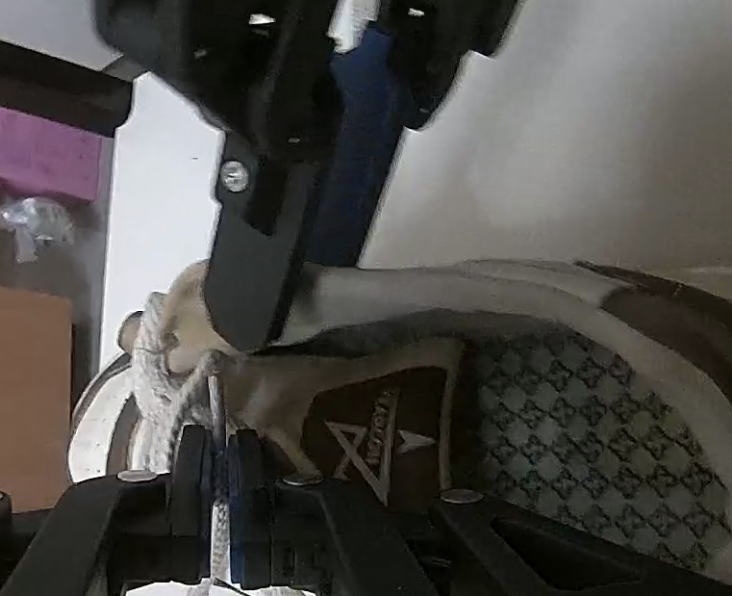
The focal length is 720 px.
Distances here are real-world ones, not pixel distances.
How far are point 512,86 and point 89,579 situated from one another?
209 millimetres

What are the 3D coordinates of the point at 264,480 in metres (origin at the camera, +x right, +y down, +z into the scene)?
(-0.015, 0.029, 0.111)

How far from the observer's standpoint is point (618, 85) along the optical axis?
0.210 metres

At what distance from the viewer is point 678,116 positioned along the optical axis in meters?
0.198

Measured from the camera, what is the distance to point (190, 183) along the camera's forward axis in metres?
0.337

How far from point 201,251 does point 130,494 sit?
0.764 ft

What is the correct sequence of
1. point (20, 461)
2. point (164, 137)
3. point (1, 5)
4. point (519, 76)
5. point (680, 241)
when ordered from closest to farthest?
point (680, 241)
point (519, 76)
point (164, 137)
point (1, 5)
point (20, 461)

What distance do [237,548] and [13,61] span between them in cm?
36.4

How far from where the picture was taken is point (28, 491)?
960 millimetres

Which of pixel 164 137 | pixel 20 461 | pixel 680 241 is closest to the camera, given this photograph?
pixel 680 241

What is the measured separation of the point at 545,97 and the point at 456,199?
0.046 metres

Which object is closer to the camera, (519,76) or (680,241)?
(680,241)

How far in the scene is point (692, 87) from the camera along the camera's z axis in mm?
195

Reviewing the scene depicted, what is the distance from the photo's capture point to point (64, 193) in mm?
1114

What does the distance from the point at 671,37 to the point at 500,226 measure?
0.275 ft

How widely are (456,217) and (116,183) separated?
0.721 feet

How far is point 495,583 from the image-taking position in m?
0.075

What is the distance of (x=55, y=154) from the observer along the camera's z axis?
3.642 ft

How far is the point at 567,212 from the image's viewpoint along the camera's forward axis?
217 mm

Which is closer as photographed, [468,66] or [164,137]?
[468,66]

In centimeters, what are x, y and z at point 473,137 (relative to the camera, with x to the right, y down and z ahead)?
(3.8, -5.4, 24.2)

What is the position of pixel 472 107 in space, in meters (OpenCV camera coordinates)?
(0.039, -0.065, 0.244)
